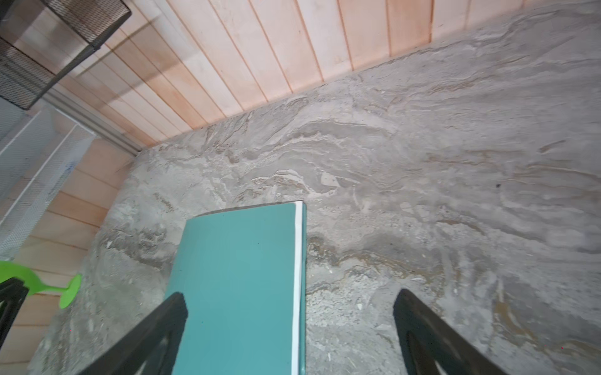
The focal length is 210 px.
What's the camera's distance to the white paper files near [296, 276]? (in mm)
274 millimeters.
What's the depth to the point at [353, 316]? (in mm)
228 millimeters.
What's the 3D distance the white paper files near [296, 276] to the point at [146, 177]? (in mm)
558 millimeters.
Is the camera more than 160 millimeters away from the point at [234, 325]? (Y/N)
Y.
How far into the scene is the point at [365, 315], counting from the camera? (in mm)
224 millimeters.
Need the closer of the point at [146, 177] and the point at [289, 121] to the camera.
The point at [289, 121].
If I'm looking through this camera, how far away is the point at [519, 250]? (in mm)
193 millimeters.
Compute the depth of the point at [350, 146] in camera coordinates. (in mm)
334 millimeters.
